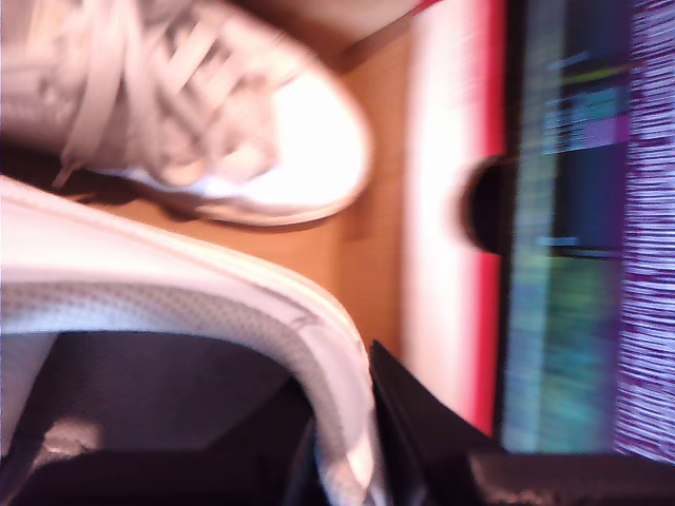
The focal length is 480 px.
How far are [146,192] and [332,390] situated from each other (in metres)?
0.172

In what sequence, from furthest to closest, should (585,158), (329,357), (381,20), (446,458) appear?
(381,20)
(585,158)
(329,357)
(446,458)

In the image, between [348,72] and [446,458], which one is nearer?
[446,458]

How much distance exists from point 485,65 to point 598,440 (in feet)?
0.537

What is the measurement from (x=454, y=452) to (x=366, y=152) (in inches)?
8.03

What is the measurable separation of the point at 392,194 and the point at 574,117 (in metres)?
0.091

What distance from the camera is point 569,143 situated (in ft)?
0.688

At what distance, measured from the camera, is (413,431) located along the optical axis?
0.085 m

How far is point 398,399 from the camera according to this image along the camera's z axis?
9.7 centimetres

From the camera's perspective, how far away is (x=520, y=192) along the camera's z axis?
21.5 cm

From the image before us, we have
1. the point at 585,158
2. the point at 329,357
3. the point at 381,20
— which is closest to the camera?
the point at 329,357

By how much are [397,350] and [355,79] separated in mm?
159

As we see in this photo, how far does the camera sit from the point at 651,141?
189mm

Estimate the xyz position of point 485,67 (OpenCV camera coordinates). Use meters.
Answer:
(0.062, -0.081, 0.211)

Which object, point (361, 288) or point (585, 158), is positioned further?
point (361, 288)

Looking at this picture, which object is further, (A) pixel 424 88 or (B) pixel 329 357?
(A) pixel 424 88

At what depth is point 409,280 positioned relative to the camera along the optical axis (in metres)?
0.240

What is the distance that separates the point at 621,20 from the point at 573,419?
16.8 centimetres

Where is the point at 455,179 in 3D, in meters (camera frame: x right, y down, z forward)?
(0.051, -0.034, 0.220)

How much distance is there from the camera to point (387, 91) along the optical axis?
26.1 centimetres

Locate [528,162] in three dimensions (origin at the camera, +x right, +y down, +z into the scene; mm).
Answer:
(83, -40, 215)

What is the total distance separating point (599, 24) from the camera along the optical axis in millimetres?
207

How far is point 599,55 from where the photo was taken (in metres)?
0.205
